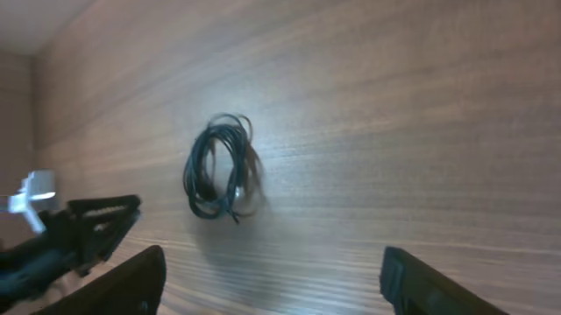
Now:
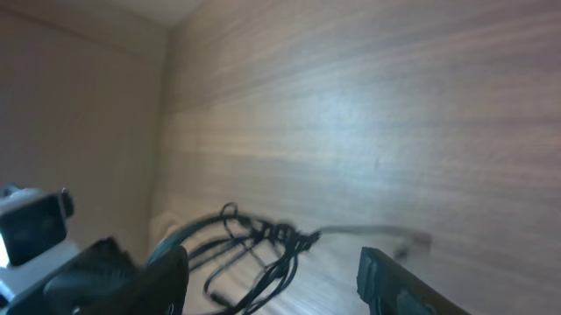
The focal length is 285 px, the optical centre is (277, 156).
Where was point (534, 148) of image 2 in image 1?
[311, 115]
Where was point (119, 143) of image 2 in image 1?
out of view
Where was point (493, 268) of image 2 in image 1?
[305, 209]
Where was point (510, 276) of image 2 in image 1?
[314, 212]
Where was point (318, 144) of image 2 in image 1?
[180, 145]
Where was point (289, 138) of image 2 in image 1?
[157, 145]
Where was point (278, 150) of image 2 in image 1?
[150, 158]
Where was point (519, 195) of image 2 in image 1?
[309, 151]
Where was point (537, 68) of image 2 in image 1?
[303, 59]
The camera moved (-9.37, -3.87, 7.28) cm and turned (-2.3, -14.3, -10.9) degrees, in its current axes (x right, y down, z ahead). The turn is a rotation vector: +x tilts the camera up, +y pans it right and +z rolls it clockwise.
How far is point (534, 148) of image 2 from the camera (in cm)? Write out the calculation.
Match in image 1: (311, 115)
Lens distortion: small
Corrected for the turn = (311, 115) rotated by (2.3, 14.3, 10.9) degrees = (396, 115)
Shift in x = 396 − 534 = -138 px
Pixels from centre = 396 − 277 = 119 px
Depth = (focal length × move right − pixels from centre × move ahead) / shift = (285 × (-9.37) − 119 × 7.28) / (-138) = (-2670.45 − 866.32) / (-138) = -3536.77 / (-138) = 25.6 cm
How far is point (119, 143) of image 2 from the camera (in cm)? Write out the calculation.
Match in image 1: out of view, so can't triangulate
Depth by eye ≈ 81.6 cm
